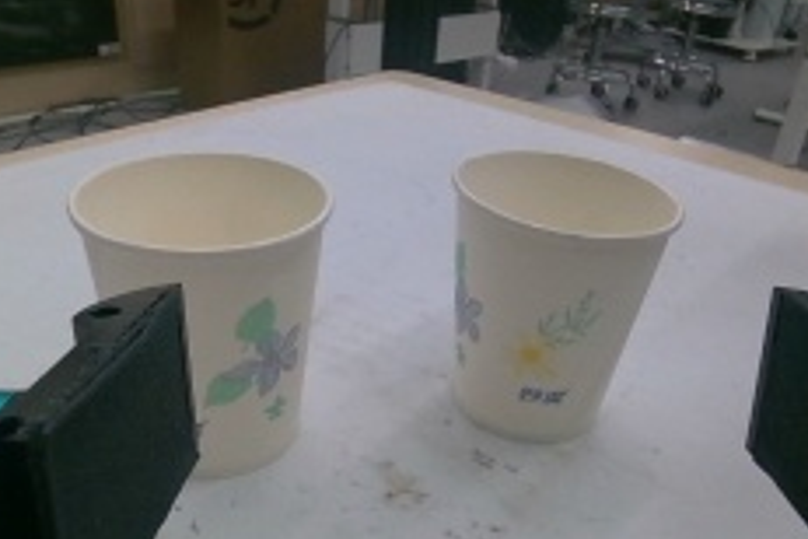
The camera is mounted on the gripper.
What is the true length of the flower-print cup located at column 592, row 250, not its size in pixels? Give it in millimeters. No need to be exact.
98 millimetres.

